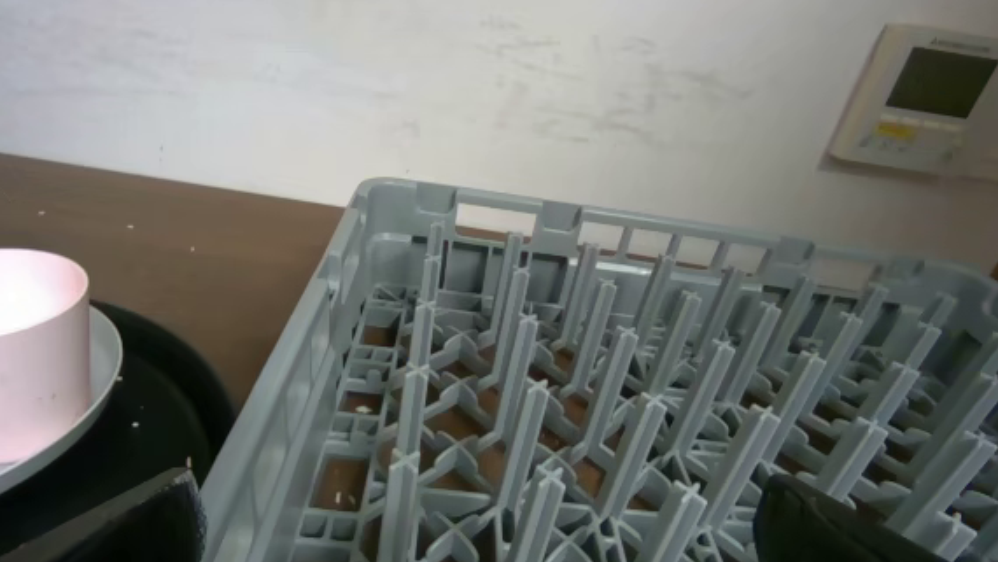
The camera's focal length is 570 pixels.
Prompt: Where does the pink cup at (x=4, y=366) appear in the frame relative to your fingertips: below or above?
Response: Above.

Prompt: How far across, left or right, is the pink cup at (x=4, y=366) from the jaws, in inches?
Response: Left: 7.9 inches.

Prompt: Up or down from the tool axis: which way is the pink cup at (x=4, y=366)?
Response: Down.

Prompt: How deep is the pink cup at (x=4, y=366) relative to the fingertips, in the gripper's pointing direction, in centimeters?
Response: 13.1 centimeters.

